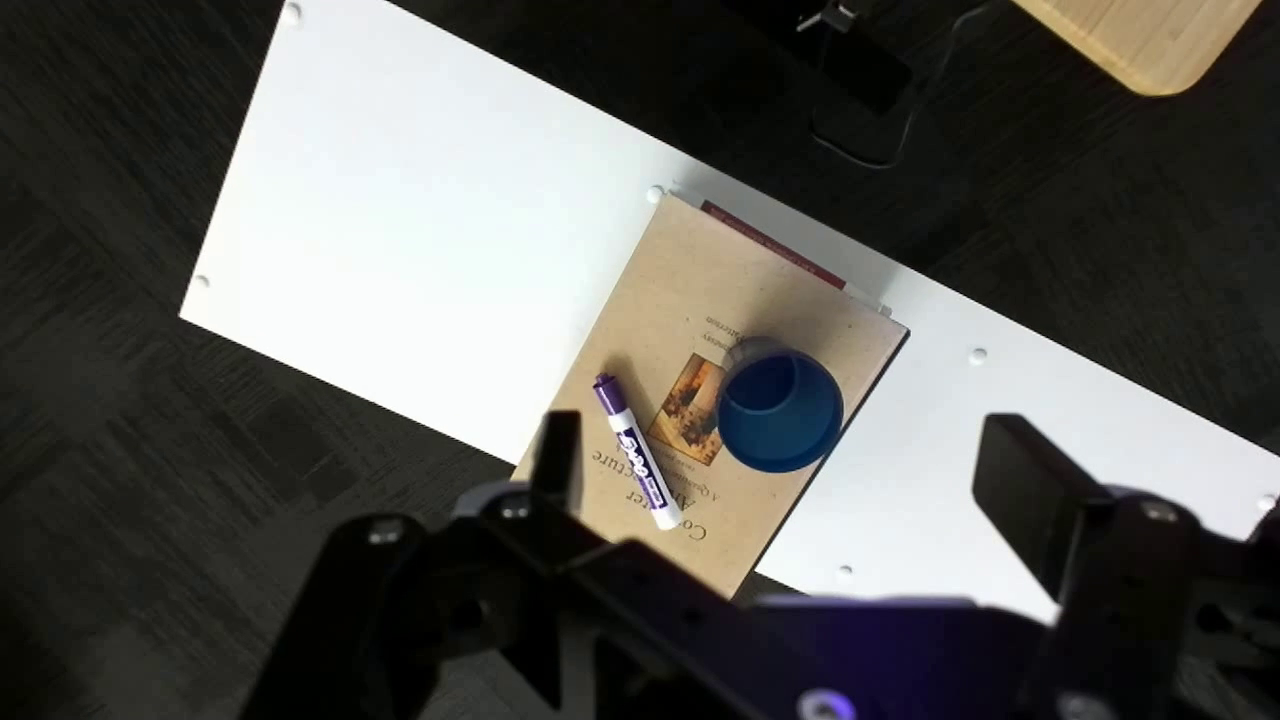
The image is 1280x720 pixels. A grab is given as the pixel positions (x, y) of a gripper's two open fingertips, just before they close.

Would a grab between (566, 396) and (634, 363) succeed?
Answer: No

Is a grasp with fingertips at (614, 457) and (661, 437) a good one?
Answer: Yes

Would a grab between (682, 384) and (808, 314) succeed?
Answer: No

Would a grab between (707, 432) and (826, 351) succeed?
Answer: Yes

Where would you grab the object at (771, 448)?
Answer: [[708, 433], [837, 366]]

